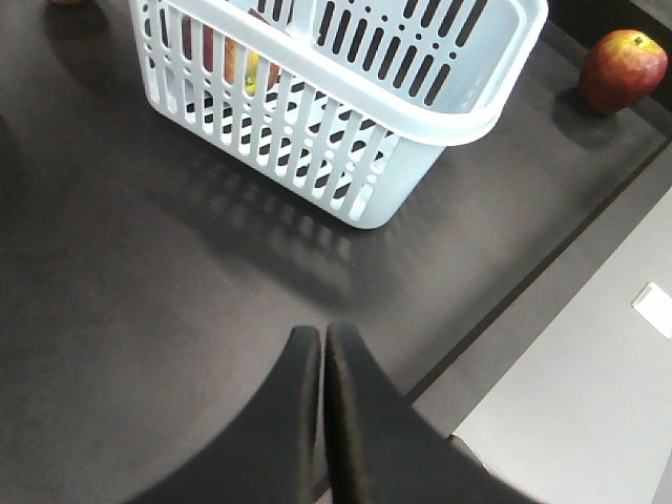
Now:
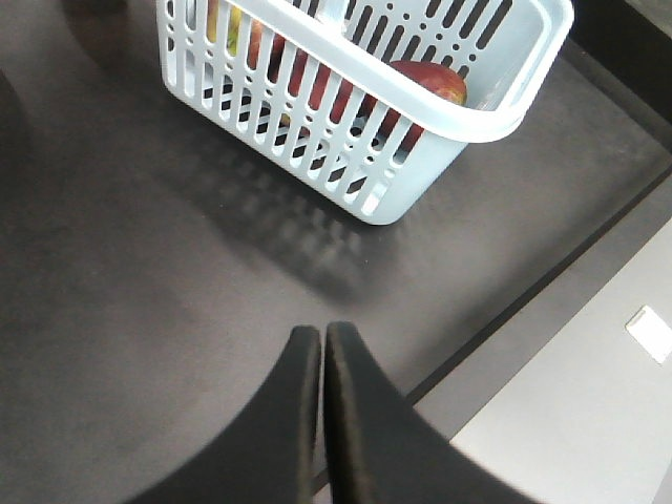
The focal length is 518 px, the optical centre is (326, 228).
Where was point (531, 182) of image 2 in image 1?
[519, 171]
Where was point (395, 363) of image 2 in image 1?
[392, 364]
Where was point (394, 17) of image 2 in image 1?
[373, 19]
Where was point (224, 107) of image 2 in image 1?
[207, 121]
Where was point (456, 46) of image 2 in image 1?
[436, 45]
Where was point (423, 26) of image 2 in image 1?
[402, 27]
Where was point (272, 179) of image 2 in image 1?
[259, 189]
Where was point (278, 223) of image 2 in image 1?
[270, 231]
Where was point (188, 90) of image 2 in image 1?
[171, 106]
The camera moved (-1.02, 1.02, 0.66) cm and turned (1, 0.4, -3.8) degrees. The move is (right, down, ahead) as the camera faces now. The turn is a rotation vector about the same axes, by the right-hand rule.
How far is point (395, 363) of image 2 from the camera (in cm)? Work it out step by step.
In image 1: (392, 364)
Lens distortion: small
Without the rotation = (392, 364) rotated by (-1, -0.4, 3.8) degrees = (379, 378)
Shift in x = 379 - 395 = -16 px
Pixels from centre = 379 - 326 = 53 px
Depth = (focal length · move right - pixels from centre · move ahead) / shift = (518 · (-1.02) - 53 · 0.66) / (-16) = (-528.36 - 34.98) / (-16) = -563.34 / (-16) = 35.2 cm
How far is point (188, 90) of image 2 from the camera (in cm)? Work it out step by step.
In image 1: (171, 106)
Lens distortion: small
Without the rotation = (171, 106) rotated by (-1, -0.4, 3.8) degrees = (176, 105)
Shift in y = 105 - 90 = 15 px
Pixels from centre = 105 - 228 = -123 px
Depth = (focal length · move down - pixels from centre · move ahead) / shift = (518 · 1.02 - (-123) · 0.66) / 15 = (528.36 - (-81.18)) / 15 = 609.54 / 15 = 40.6 cm
